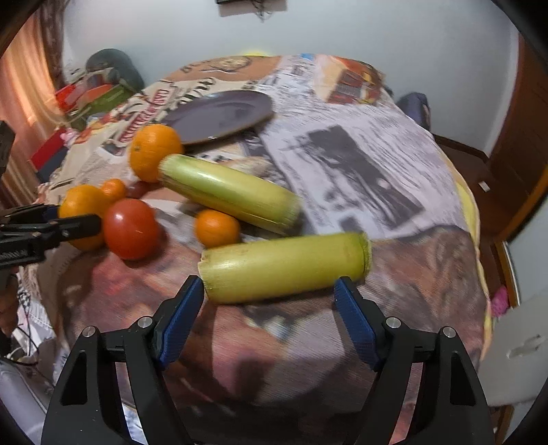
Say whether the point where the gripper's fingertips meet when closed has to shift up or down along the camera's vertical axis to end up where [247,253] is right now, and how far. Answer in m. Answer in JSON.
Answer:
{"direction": "up", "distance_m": 0.021}

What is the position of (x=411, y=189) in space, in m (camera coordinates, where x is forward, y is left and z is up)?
(0.187, -0.154, 0.040)

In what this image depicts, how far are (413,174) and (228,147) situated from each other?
227mm

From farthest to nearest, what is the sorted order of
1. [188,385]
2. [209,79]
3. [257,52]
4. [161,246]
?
[257,52], [209,79], [161,246], [188,385]

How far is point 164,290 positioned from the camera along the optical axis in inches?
5.17

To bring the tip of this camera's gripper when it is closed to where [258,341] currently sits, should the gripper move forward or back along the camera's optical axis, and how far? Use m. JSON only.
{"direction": "back", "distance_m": 0.020}

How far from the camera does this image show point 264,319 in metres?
0.12

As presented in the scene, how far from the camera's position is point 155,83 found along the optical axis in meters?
0.44

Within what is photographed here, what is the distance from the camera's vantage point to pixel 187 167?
5.99 inches

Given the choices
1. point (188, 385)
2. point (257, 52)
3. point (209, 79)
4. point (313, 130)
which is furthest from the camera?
point (257, 52)

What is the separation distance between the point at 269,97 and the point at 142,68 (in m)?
1.57

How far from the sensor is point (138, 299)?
0.400 ft

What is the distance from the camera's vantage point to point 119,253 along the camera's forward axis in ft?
0.44

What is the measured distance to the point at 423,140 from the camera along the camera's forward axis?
0.26 metres

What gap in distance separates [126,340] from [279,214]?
12.4cm

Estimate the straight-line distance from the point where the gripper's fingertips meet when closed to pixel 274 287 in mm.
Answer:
10

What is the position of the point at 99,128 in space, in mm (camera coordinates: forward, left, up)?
(324, 375, 218)

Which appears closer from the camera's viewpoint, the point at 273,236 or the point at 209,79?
the point at 273,236

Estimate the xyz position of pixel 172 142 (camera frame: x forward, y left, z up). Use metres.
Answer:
(0.198, 0.102, 0.090)

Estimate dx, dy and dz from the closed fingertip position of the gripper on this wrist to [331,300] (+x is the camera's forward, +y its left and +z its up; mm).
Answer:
(4, -42, -14)

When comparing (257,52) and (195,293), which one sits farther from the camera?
(257,52)

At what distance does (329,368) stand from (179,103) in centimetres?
50.0

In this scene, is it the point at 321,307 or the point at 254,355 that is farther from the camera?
the point at 321,307

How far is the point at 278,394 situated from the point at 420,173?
0.866 ft

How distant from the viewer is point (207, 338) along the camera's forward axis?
0.11 m

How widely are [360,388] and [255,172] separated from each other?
0.638 feet

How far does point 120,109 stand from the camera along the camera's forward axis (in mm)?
355
